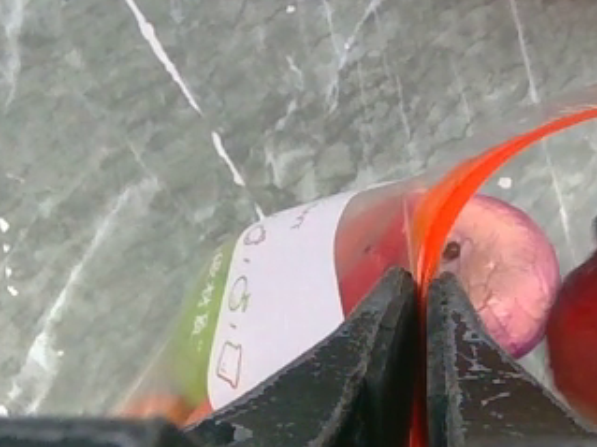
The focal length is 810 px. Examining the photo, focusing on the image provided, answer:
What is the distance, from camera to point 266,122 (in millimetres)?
413

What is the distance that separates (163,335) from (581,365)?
256 mm

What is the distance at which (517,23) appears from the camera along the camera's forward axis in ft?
1.437

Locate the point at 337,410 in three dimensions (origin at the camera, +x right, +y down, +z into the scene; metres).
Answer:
(0.004, 0.019, 0.084)

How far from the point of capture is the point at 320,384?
0.304 feet

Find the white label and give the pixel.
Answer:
(279, 298)

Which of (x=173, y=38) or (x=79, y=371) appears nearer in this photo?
(x=79, y=371)

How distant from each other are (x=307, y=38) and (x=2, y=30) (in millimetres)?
145

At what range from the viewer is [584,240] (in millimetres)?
406

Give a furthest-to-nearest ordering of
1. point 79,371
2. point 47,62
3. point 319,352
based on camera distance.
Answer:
point 47,62, point 79,371, point 319,352

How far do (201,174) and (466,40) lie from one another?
0.525 ft

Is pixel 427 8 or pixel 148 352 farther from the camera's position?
pixel 427 8

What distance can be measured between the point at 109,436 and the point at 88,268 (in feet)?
1.184

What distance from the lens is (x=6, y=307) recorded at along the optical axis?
0.382 meters

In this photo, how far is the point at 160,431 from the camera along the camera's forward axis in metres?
0.038

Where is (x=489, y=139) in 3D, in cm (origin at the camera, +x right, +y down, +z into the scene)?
(10.0, -4.4, 41.4)

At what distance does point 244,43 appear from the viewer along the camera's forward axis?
0.423 metres

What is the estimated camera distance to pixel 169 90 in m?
0.414
